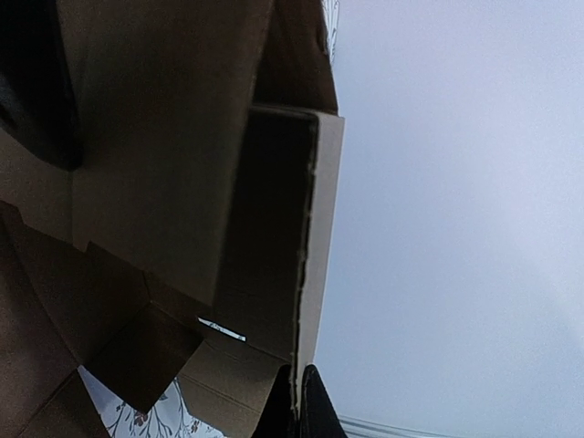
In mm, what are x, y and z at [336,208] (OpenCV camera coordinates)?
(67, -13, 484)

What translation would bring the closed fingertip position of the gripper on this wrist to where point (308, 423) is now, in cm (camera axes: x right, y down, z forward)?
(0.2, -0.5, -3.2)

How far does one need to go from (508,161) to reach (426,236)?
17.5 centimetres

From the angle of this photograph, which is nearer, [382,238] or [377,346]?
[382,238]

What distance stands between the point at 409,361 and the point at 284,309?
1.571 feet

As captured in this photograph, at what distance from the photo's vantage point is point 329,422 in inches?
2.38

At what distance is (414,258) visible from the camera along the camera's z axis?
458 mm

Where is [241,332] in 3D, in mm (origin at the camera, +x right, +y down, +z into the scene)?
(-24, 53, 136)

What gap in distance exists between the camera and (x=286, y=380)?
0.080 meters

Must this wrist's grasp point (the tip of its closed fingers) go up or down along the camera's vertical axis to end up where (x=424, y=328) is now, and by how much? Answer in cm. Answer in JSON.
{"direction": "down", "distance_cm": 13.6}

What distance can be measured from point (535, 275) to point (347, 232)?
32.9cm

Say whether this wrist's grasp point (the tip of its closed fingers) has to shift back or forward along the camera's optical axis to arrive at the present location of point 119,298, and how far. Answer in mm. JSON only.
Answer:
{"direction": "forward", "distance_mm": 47}

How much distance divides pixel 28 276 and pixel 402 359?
1.814 ft

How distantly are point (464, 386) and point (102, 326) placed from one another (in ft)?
1.944

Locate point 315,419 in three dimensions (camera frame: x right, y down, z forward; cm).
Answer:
(0.5, 4.7, 6.2)

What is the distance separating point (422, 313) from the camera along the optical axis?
18.43 inches

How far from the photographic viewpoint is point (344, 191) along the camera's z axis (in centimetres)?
47.5

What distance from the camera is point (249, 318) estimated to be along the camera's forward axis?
0.429ft

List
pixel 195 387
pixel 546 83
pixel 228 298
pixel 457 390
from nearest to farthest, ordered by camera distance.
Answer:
pixel 228 298, pixel 195 387, pixel 546 83, pixel 457 390

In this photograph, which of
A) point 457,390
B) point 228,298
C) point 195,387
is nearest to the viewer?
point 228,298

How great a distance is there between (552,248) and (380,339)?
33.3cm

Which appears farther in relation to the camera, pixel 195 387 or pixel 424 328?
pixel 424 328

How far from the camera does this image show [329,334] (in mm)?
528

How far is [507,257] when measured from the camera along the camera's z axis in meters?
0.407

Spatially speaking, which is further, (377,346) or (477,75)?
(377,346)

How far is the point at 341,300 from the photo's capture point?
1.673 feet

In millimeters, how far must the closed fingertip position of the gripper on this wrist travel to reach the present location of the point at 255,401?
76
